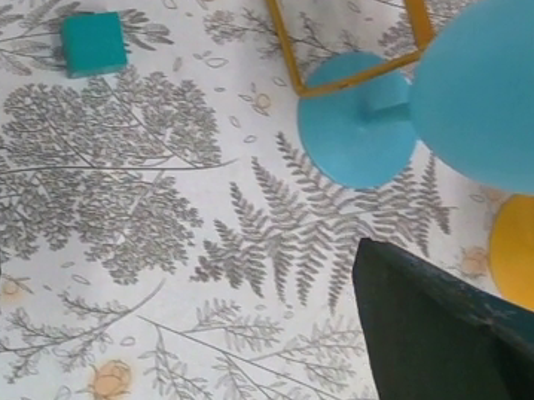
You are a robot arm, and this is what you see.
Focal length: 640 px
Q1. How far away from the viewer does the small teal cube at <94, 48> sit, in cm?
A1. ~28.9 cm

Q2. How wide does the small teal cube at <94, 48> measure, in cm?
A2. ~2.6 cm

